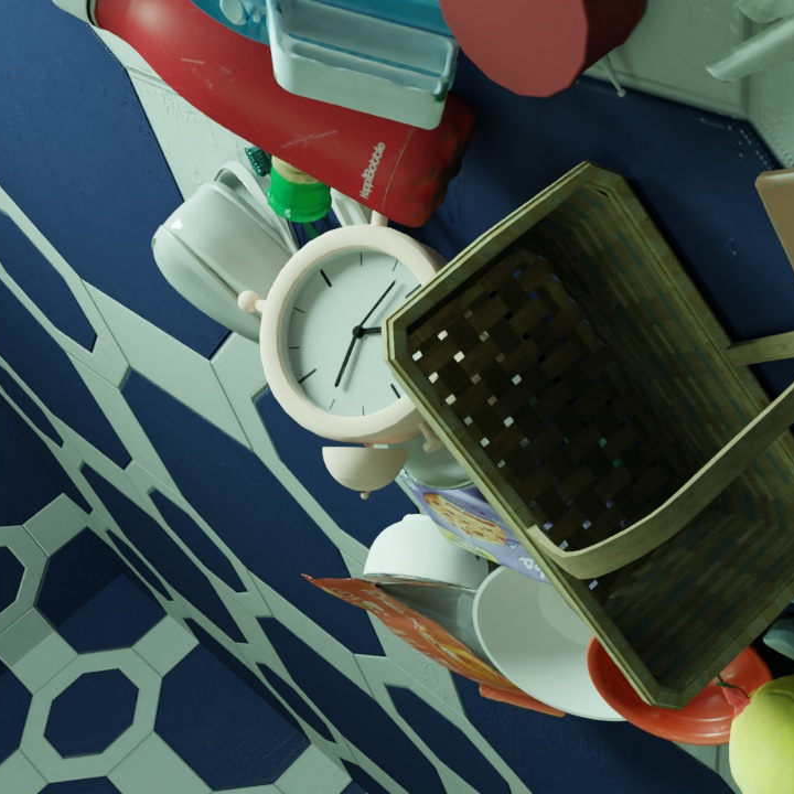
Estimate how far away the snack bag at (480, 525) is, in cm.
70.5
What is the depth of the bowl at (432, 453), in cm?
66.1
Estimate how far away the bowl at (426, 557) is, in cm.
92.1
